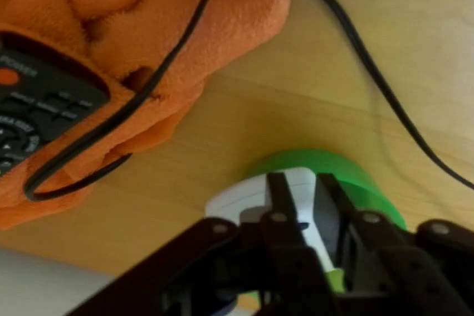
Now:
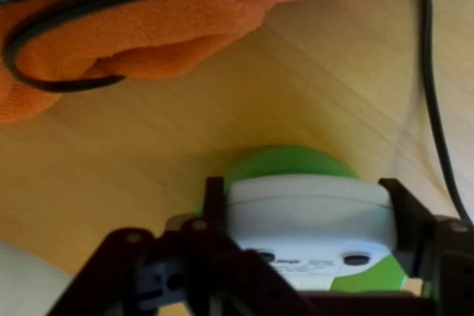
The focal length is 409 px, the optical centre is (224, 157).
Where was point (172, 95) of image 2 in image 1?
[178, 145]
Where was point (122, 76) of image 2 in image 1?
[130, 153]
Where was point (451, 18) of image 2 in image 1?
[368, 14]
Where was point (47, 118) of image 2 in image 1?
[104, 187]
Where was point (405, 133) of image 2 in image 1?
[375, 115]
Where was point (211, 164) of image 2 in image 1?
[229, 184]
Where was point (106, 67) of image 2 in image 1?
[115, 152]
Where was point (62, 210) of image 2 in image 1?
[141, 245]
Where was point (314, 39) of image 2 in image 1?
[263, 71]
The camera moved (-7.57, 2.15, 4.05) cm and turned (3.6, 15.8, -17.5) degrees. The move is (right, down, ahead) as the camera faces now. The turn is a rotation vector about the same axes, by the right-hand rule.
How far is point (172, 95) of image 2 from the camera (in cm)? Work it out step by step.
Same point in image 1: (178, 145)
Lens distortion: small
Corrected for the turn = (178, 145) rotated by (-3.6, -15.8, 17.5) degrees = (61, 138)
Parallax in x = 61 − 172 = -111 px
Pixels from centre = 61 − 224 = -163 px
Depth = (focal length × move right − pixels from centre × move ahead) ÷ parallax = (409 × (-7.57) − (-163) × 4.05) ÷ (-111) = (-3096.13 − (-660.15)) ÷ (-111) = -2435.98 ÷ (-111) = 21.9 cm
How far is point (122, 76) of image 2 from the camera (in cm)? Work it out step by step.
Same point in image 1: (130, 153)
Lens distortion: small
Corrected for the turn = (130, 153) rotated by (-3.6, -15.8, 17.5) degrees = (4, 130)
Parallax in x = 4 − 122 = -118 px
Pixels from centre = 4 − 224 = -220 px
Depth = (focal length × move right − pixels from centre × move ahead) ÷ parallax = (409 × (-7.57) − (-220) × 4.05) ÷ (-118) = (-3096.13 − (-891)) ÷ (-118) = -2205.13 ÷ (-118) = 18.7 cm
